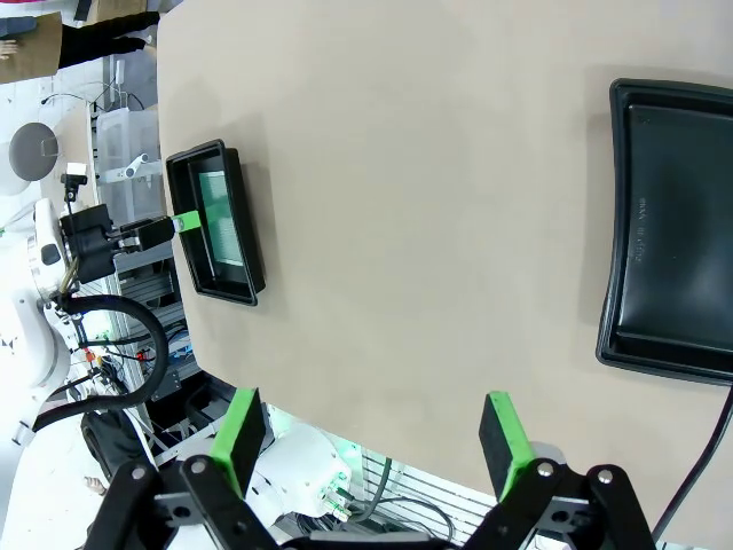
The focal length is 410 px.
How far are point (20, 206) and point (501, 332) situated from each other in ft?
9.774

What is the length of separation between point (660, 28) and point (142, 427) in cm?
217.4

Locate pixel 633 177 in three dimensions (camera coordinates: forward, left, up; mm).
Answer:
(230, -182, 75)

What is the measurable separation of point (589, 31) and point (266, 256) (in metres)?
0.401

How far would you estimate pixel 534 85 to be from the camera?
253 mm

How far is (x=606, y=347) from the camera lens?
247 millimetres

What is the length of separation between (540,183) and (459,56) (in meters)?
0.116

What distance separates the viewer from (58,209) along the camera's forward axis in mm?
1528

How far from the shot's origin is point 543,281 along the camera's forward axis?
0.965 feet

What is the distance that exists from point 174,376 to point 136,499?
1.699 m

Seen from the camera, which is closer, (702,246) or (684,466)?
(702,246)

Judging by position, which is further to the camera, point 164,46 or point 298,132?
point 164,46

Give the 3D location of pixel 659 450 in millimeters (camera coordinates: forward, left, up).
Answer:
(263, -246, -138)

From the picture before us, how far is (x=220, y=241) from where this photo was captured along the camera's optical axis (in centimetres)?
51.4

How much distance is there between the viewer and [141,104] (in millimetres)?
2256

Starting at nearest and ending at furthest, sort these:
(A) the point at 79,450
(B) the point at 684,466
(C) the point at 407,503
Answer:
(B) the point at 684,466
(C) the point at 407,503
(A) the point at 79,450

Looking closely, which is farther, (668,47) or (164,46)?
(164,46)

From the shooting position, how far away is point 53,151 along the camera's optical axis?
1.317m

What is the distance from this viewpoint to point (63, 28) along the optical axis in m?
1.369

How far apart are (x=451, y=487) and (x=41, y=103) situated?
3.261 metres

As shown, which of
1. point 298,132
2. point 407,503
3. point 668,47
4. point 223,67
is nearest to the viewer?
point 668,47

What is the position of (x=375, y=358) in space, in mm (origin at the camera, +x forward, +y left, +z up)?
(418, -10, -73)

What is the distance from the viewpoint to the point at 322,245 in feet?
1.370
